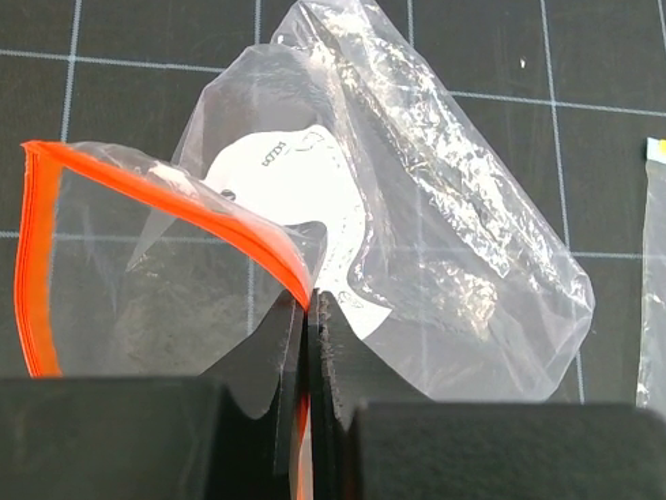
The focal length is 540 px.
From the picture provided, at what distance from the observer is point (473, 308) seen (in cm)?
34.0

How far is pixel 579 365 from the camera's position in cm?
34.2

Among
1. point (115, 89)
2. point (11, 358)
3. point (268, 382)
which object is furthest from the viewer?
point (115, 89)

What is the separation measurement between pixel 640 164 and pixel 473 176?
0.427 feet

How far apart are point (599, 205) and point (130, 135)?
0.31 metres

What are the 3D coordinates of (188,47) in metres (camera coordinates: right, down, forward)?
(-0.089, -0.125, 0.323)

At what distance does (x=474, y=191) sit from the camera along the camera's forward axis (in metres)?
0.35

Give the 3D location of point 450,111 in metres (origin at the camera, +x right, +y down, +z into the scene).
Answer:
(0.078, -0.093, 0.356)

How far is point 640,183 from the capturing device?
380 millimetres

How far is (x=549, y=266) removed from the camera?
352mm

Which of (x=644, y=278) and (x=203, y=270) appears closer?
(x=203, y=270)

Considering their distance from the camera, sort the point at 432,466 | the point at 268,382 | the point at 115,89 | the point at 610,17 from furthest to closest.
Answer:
the point at 610,17
the point at 115,89
the point at 268,382
the point at 432,466

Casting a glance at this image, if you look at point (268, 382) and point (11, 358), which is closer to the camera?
point (268, 382)

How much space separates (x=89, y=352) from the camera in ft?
1.01

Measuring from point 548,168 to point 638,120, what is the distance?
0.09m

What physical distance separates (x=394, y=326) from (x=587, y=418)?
0.29 meters

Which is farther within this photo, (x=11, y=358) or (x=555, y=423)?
(x=11, y=358)

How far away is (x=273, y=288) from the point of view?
0.31 m

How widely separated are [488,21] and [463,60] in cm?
4.0

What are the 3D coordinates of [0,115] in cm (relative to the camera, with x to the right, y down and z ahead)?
(-18.7, -7.6, 29.0)

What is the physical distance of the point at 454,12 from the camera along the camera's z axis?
372mm

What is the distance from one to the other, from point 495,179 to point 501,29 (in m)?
0.11

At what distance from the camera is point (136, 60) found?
1.029 ft
